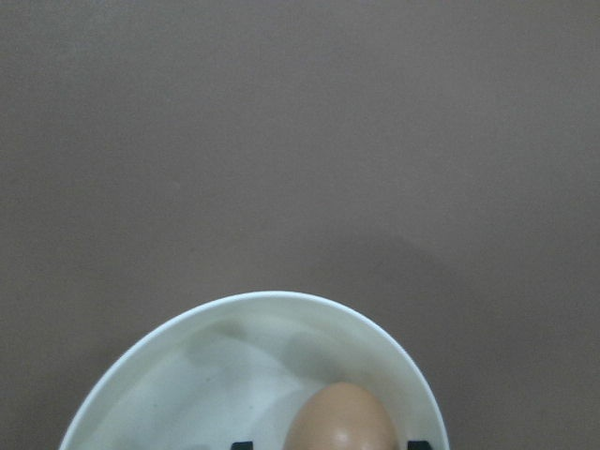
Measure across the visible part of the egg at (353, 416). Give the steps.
True size ≈ 3.3 cm
Edges: (296, 416), (389, 416)
Size in the image = 389 − 296 = 93 px
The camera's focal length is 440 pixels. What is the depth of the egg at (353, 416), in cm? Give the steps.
Depth = focal length × true size / size in the image = 440 × 3.3 / 93 = 15.6 cm
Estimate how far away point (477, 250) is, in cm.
20.7
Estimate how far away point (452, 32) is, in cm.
21.8
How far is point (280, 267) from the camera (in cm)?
18.3
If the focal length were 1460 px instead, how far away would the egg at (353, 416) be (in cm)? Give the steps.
Depth = focal length × true size / size in the image = 1460 × 3.3 / 93 = 51.8 cm
